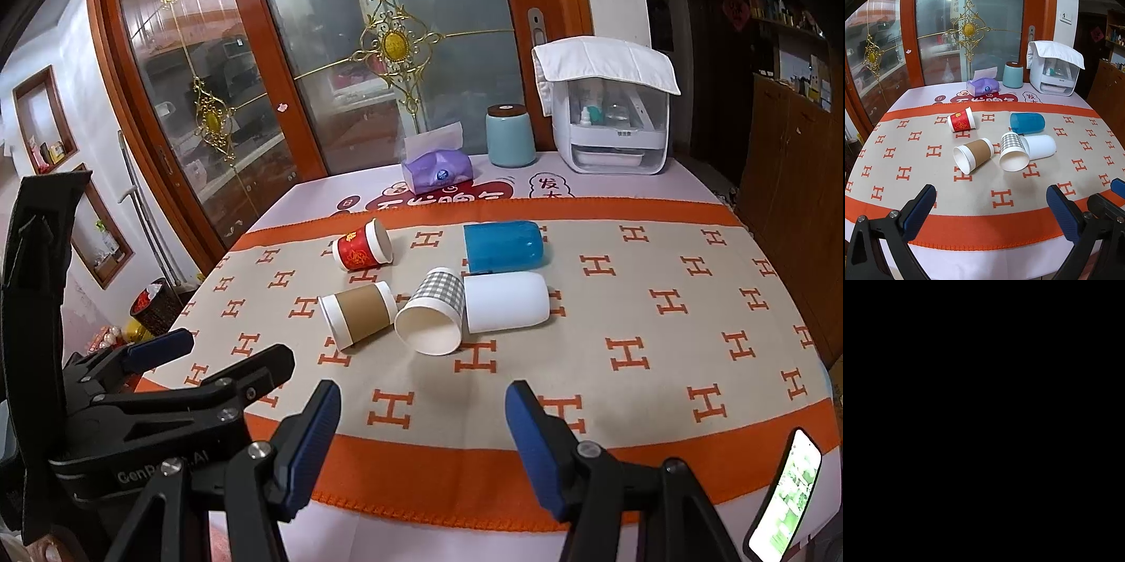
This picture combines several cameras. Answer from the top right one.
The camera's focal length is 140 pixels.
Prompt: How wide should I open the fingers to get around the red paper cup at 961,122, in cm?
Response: 7.8 centimetres

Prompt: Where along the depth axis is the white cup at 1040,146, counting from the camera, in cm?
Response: 33.0 centimetres

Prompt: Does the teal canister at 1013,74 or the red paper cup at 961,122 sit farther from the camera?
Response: the teal canister

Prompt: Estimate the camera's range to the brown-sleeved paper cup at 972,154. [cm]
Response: 29.3 centimetres

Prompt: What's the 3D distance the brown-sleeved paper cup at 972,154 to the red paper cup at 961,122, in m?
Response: 0.143 metres

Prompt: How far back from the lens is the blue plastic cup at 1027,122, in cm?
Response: 39.1 centimetres

